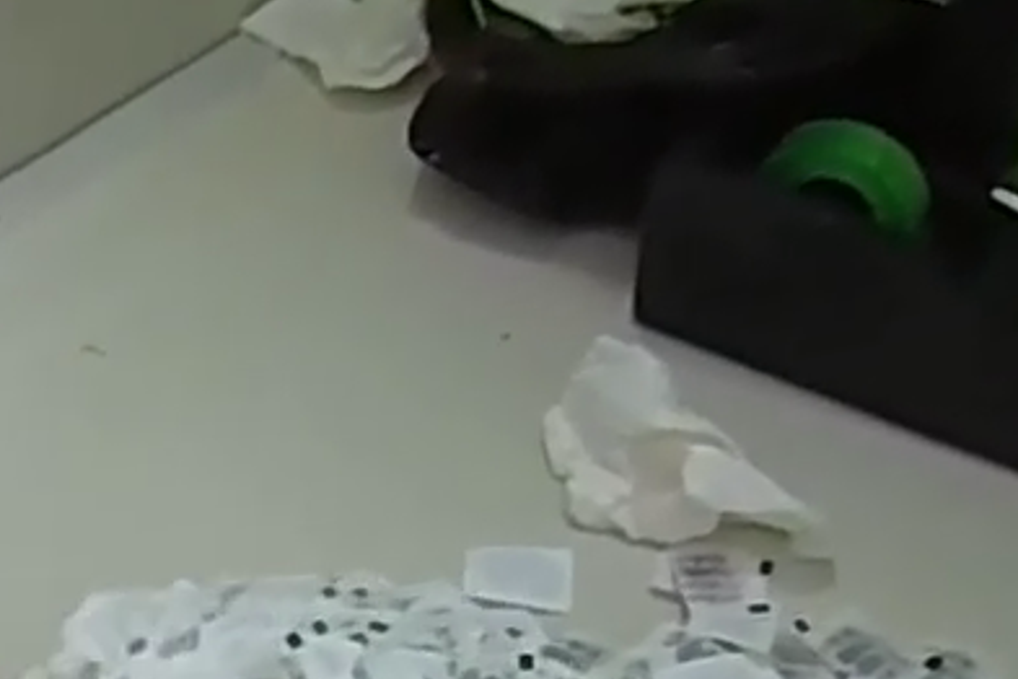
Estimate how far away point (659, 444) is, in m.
0.458
